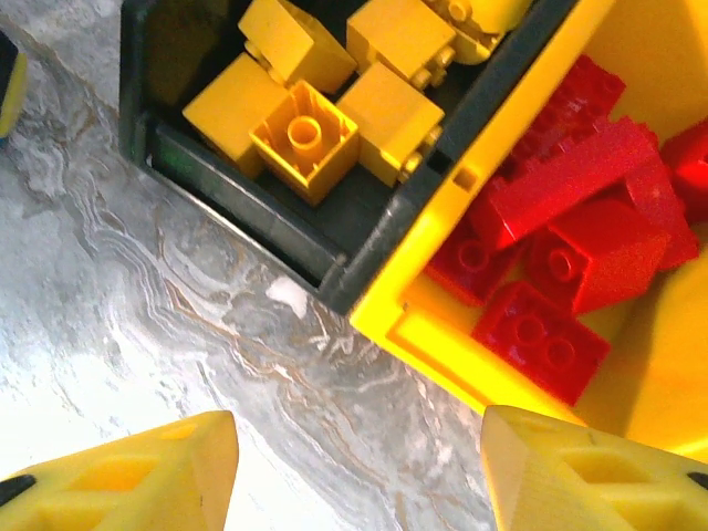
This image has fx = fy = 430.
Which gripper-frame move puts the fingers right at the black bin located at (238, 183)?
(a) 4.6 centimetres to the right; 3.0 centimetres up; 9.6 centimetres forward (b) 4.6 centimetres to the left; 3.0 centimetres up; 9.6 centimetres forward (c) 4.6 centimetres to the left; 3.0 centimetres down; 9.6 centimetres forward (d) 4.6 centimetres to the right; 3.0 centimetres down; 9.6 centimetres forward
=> b
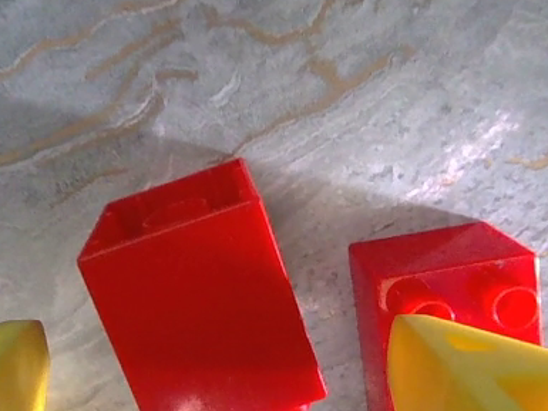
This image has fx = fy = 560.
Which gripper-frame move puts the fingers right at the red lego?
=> 0.2 centimetres to the left; 0.4 centimetres up; 0.2 centimetres forward
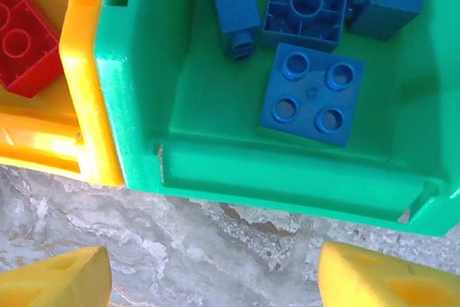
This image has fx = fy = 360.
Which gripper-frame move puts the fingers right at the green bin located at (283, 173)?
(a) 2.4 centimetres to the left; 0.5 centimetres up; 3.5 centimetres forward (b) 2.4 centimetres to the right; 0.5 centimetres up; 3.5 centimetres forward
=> b
